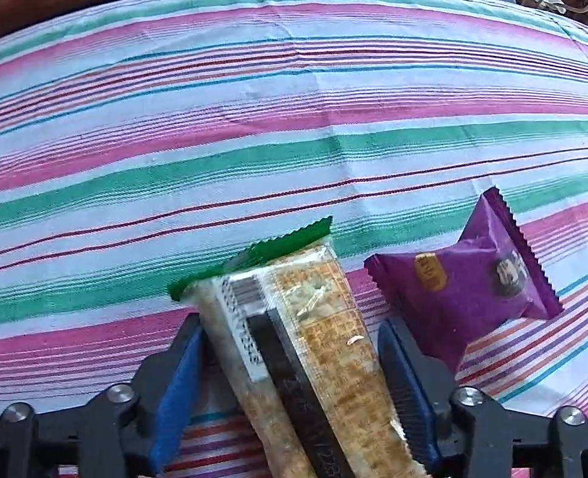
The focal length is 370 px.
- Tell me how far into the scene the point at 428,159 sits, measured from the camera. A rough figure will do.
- I'd estimate 17 cm.
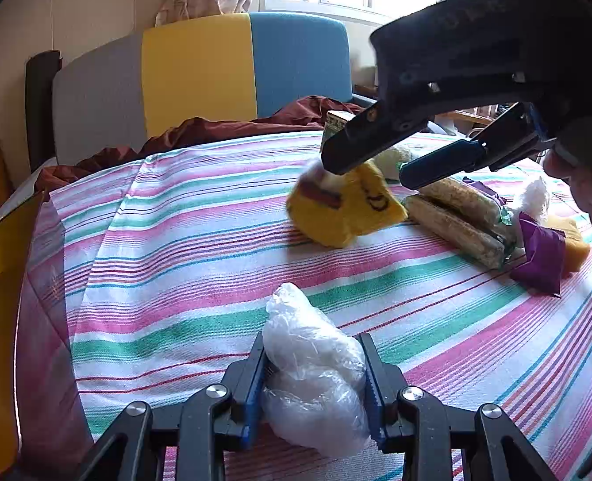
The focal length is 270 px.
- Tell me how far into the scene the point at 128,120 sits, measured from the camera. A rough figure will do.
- I'd estimate 72 cm.
